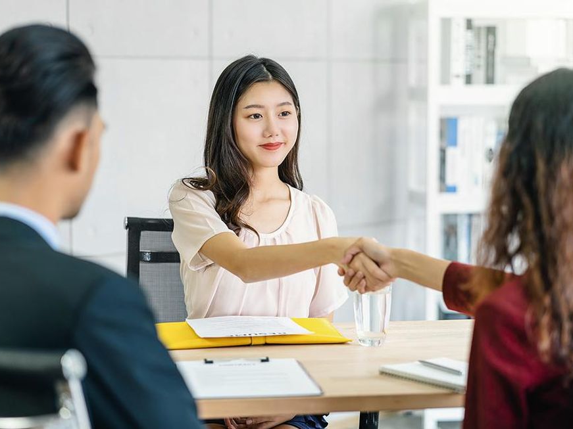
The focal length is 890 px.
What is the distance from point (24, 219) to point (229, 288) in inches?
53.0

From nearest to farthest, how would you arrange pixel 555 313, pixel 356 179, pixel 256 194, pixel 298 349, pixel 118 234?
1. pixel 555 313
2. pixel 298 349
3. pixel 256 194
4. pixel 118 234
5. pixel 356 179

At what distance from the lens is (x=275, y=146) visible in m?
2.61

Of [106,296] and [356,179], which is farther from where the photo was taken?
[356,179]

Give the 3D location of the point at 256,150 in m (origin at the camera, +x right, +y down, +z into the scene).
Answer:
(-0.09, -0.19, 2.61)

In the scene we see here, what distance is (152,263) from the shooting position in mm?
2580

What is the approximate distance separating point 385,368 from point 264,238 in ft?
2.75

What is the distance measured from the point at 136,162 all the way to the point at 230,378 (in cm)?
196

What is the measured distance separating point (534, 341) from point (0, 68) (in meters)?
0.83

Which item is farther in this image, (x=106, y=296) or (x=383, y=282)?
(x=383, y=282)

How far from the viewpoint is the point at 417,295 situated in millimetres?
4262

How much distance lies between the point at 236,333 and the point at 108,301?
1.00 m

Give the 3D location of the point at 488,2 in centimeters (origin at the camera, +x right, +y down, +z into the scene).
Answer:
(89, -93, 392)

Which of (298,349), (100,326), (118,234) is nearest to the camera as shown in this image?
(100,326)

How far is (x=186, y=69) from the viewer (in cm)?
364

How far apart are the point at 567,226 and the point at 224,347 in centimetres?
95

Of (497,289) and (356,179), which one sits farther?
(356,179)

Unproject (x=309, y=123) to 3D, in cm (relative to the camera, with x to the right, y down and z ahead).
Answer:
(10, -41, 400)

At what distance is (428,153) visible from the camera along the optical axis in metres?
3.93

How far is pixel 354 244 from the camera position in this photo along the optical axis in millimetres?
2317

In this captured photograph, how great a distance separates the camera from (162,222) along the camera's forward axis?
2.59m

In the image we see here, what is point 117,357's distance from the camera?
108cm

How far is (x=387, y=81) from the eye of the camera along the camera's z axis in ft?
13.7
